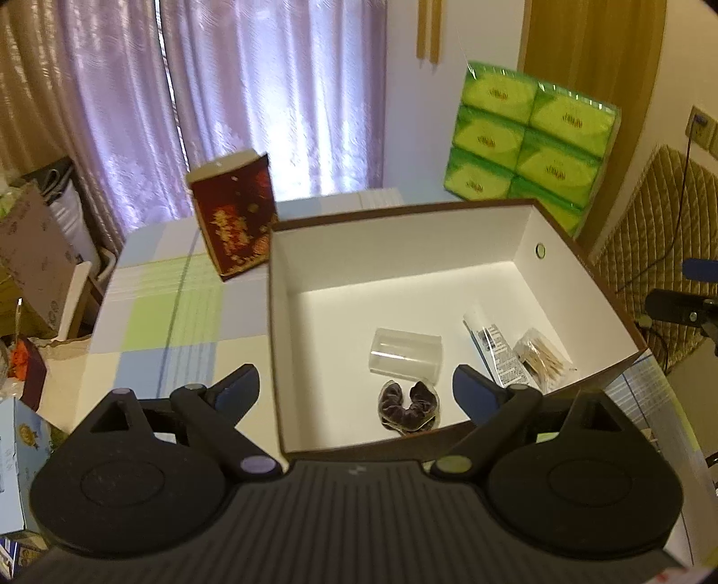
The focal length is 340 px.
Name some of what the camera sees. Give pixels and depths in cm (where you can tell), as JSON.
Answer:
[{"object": "dark red gift box", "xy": [234, 216], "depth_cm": 38.0}, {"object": "brown-rimmed white box", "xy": [404, 234], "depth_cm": 39.3}, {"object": "white tube", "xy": [492, 351], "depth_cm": 35.0}, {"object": "clear plastic cup", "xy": [406, 357]}, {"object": "dark scrunchie", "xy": [409, 404]}]

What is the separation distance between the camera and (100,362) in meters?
0.348

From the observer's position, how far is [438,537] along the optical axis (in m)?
0.042

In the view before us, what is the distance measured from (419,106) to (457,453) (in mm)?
1074

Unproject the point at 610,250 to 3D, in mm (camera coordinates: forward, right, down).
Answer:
(758, 733, -106)

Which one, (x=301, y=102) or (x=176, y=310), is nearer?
(x=176, y=310)

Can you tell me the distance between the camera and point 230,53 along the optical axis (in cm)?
96.4

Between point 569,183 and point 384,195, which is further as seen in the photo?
point 384,195

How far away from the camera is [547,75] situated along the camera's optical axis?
471mm

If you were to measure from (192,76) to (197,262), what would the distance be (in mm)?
971

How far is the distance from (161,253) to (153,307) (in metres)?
0.121

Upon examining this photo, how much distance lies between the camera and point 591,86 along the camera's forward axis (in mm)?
493

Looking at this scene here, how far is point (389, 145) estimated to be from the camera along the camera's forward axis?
1300 mm

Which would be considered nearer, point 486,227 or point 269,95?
point 486,227

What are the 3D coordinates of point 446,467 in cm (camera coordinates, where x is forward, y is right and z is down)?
(6.0, 1.8, 3.7)

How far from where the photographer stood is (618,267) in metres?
0.742

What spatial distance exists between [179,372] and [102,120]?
1260mm

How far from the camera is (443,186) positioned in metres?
0.600
